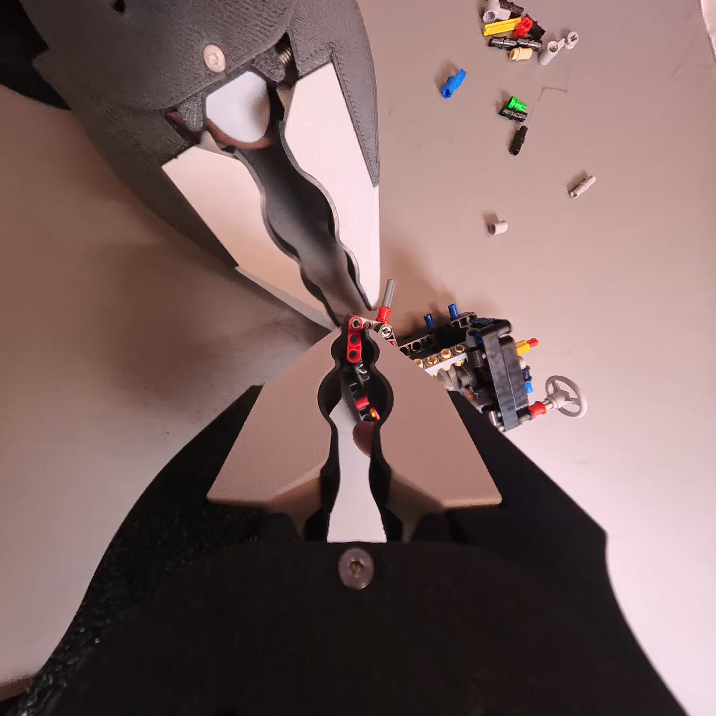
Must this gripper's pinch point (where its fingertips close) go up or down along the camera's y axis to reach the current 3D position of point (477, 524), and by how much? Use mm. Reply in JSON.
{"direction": "down", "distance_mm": 48}

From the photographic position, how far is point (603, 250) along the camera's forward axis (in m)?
0.199

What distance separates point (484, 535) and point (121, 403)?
0.694 feet

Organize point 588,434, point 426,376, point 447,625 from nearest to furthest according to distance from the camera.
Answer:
point 447,625, point 426,376, point 588,434

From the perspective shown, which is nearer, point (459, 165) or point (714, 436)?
point (459, 165)

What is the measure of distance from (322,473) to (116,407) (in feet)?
0.594

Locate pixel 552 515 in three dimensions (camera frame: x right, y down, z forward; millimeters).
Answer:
(40, 32, 61)

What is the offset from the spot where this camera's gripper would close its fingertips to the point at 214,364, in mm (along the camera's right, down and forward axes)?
(-89, 18, 34)

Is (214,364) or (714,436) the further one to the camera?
(714,436)

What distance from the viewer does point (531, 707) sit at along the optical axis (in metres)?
0.037

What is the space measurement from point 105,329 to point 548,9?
337 millimetres

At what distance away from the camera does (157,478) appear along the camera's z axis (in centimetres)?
6.7

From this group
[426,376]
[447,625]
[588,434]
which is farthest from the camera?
[588,434]

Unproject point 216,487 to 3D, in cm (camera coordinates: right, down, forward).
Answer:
(-3.1, 2.8, 6.6)

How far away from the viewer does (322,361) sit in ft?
0.350

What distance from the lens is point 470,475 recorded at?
69 millimetres

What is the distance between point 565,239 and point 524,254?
30 millimetres

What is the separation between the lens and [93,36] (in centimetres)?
8.0

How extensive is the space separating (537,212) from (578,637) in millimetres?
220

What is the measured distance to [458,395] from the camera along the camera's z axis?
9.3 cm

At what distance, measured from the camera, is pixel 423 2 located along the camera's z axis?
0.183 m

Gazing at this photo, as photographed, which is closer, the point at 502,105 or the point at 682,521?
the point at 502,105

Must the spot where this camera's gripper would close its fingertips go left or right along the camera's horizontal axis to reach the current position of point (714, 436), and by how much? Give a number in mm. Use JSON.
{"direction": "right", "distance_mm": 251}

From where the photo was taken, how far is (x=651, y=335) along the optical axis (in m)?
0.204

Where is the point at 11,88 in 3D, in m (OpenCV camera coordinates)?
(-0.194, -0.151, 0.168)

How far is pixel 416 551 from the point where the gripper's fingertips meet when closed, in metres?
0.112

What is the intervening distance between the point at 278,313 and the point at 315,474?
5.39 inches
